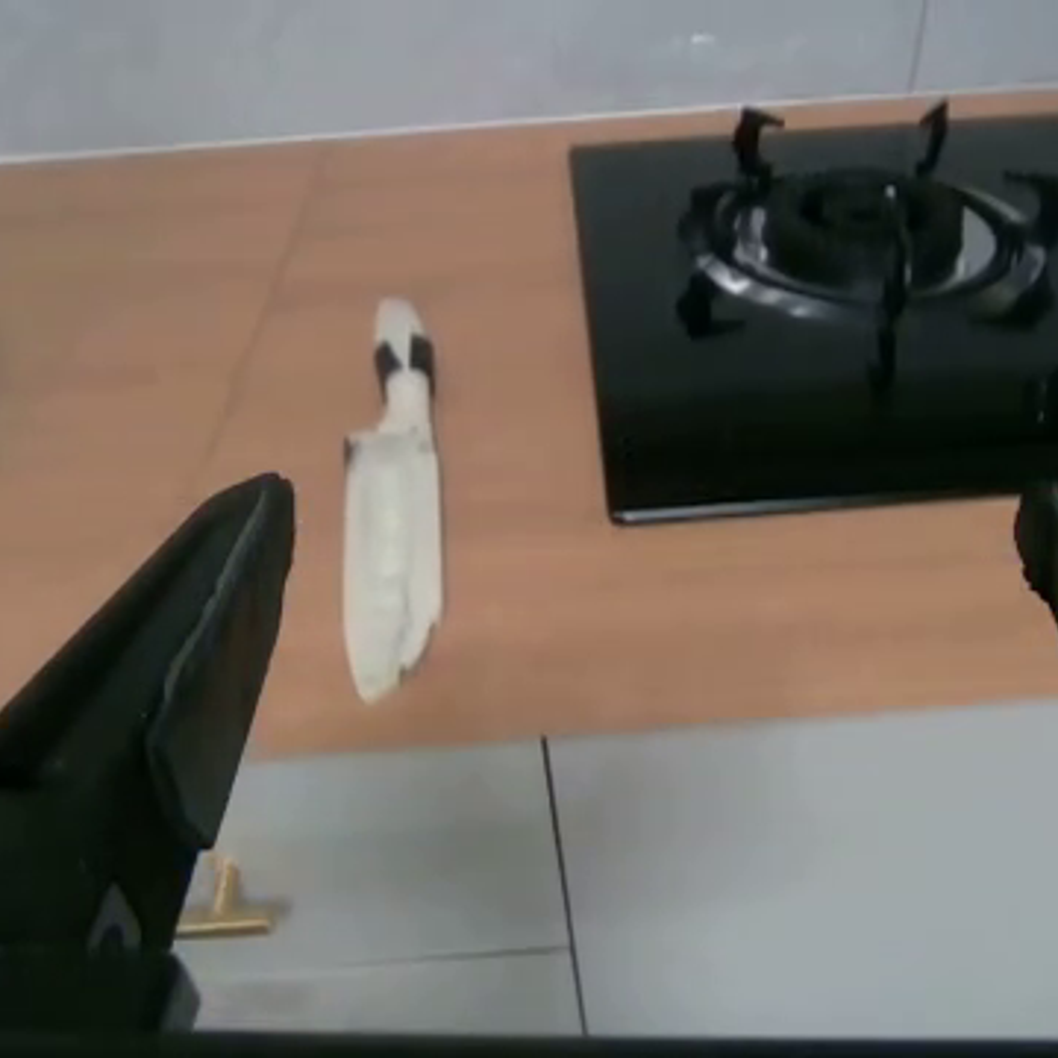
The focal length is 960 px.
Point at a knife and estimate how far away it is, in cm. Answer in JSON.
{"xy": [392, 501], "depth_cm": 43.4}
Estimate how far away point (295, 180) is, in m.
0.724
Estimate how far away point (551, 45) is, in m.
0.781
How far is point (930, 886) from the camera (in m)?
0.570
